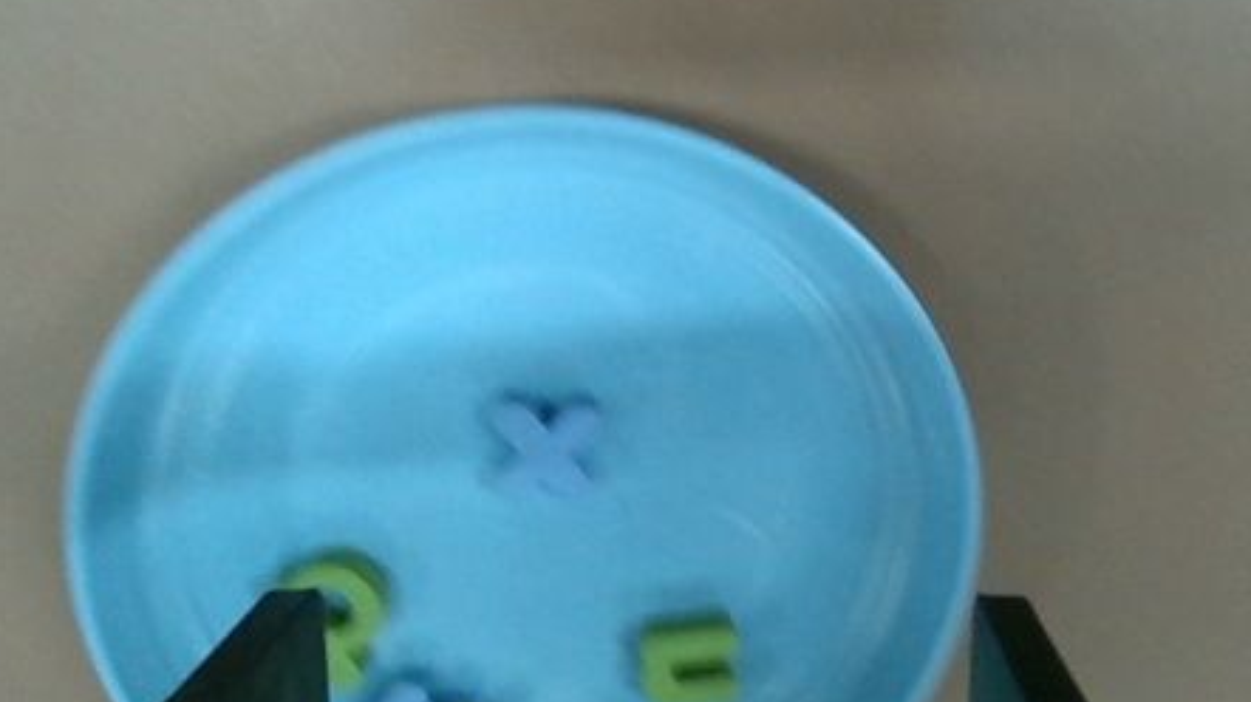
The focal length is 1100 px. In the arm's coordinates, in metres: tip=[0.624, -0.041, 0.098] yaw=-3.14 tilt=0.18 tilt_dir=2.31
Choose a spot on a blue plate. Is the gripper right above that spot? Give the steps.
Blue plate: at (553, 363)
Going straight down, the gripper lands at: (621, 413)
Offset right in the image: about -0.016 m
Offset up in the image: about 0.013 m
Image right, in the arm's axes = (cos(yaw), sin(yaw)) = (cos(-3.14), sin(-3.14)) = (-1.000, -0.002)
Image up, in the arm's axes = (-sin(yaw), cos(yaw)) = (0.002, -1.000)
Move = offset right * image right + offset up * image up = -0.016 * (-1.000, -0.002) + 0.013 * (0.002, -1.000) = (0.016, -0.013) m
Goal = tip + move = (0.624, -0.041) + (0.016, -0.013) = (0.640, -0.054) m
Length of the move = sqrt(0.016^2 + (-0.013)^2) = 0.021 m
Lined up (within 0.02 m)? 0.021 >= 0.02, so no
